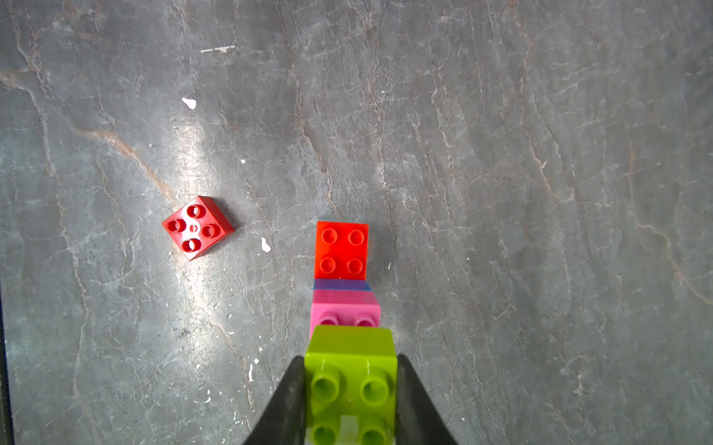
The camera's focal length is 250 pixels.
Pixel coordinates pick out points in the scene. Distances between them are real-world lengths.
Q: How long would a straight line from the spot at pixel (627, 222) to the spot at pixel (263, 300) be?
A: about 34.4 cm
Q: How far is the spot at pixel (542, 98) from where the picture was taken?
A: about 22.4 cm
Q: Range to the spot at pixel (481, 91)?
A: about 21.8 cm
Q: camera distance: the spot at pixel (175, 188) less than the spot at pixel (504, 396)?
A: yes
Q: Distance of the spot at pixel (504, 396) relative to the spot at pixel (448, 171)?
A: about 20.2 cm
Q: Is the spot at pixel (263, 300) nearer to the point the photo was taken from than the spot at pixel (627, 222)?
A: yes
Q: What's the range from the camera to the spot at pixel (448, 171)?
A: about 21.7 cm
